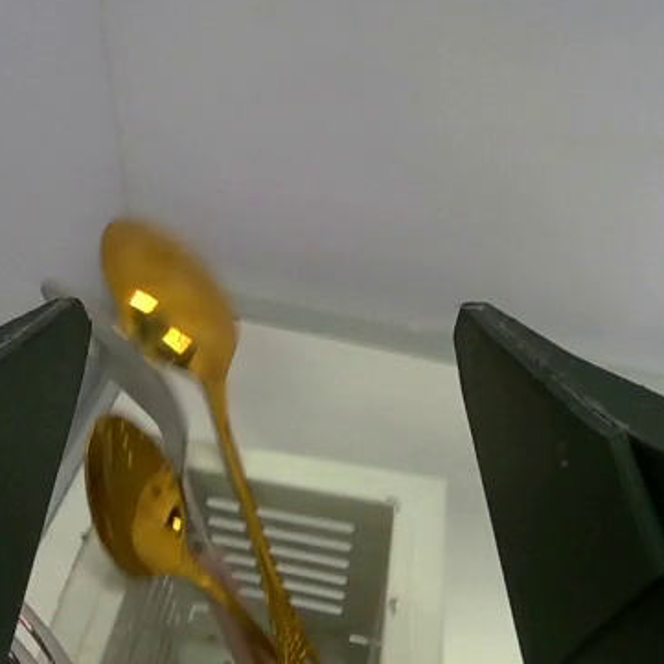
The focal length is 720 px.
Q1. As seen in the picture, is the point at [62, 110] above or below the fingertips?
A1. The point at [62, 110] appears above the fingertips in the picture.

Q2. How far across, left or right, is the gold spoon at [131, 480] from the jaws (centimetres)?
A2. The horizontal offset in the image from the tool tip to the gold spoon at [131, 480] is 4.2 centimetres to the left.

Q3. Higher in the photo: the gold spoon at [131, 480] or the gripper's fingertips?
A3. The gripper's fingertips are higher in the photo.

